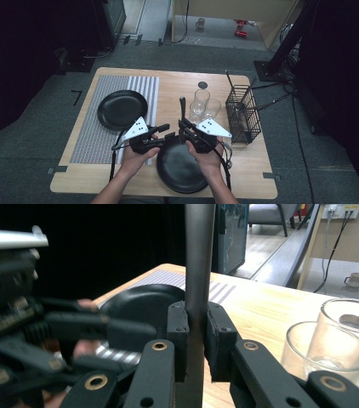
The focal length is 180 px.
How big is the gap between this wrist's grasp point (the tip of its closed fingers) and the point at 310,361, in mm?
119

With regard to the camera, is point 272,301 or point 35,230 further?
point 35,230

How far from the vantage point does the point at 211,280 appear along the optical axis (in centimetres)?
53.1

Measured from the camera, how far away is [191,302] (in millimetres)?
84

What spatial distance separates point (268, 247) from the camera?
251.7cm

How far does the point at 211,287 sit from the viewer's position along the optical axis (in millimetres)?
497

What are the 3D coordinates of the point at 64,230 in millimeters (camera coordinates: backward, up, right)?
(-969, 402, -605)

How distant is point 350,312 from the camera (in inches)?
8.56

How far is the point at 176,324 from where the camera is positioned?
0.258 ft

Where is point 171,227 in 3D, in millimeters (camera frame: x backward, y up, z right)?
(-1471, 627, -59)

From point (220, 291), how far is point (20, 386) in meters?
0.43

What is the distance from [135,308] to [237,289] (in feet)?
0.87

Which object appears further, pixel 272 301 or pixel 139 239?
pixel 139 239

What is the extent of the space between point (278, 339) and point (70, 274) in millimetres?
1100

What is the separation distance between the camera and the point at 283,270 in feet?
6.35

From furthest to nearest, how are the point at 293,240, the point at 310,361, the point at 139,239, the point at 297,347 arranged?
the point at 293,240 > the point at 139,239 > the point at 297,347 > the point at 310,361

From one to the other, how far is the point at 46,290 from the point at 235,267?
5.356 feet

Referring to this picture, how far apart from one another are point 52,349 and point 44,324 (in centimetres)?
3.7

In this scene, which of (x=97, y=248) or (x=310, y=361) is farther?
(x=97, y=248)

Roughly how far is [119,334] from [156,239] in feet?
4.83

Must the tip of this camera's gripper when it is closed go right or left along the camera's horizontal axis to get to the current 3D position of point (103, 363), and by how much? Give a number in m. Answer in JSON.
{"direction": "left", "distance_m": 0.043}

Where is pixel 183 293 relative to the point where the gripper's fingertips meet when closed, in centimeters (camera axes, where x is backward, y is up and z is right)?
(-32.6, 3.5, 0.2)

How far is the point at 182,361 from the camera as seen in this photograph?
75 mm

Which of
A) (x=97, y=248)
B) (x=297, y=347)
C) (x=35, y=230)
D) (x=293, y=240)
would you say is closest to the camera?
(x=297, y=347)

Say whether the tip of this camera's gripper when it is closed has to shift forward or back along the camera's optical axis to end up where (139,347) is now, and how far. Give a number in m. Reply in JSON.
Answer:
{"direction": "forward", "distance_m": 0.029}

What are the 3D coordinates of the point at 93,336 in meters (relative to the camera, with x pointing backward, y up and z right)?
(-0.149, -0.025, -0.069)

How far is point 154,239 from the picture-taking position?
4.874ft
